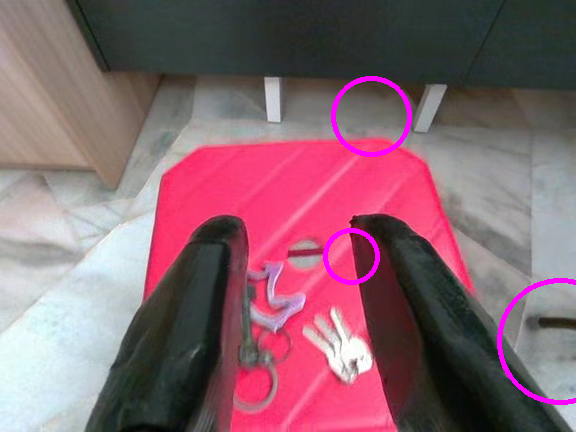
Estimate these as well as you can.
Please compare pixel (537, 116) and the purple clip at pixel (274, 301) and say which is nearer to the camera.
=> Should be the purple clip at pixel (274, 301).
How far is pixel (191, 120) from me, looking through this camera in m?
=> It's roughly 0.989 meters from the lens.
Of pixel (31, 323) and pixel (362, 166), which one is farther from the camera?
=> The farther one is pixel (31, 323).
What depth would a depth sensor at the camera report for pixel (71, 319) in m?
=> Somewhere near 0.701 meters.
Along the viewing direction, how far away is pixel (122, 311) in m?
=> About 0.708 meters from the camera.
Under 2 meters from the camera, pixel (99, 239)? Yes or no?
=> Yes.
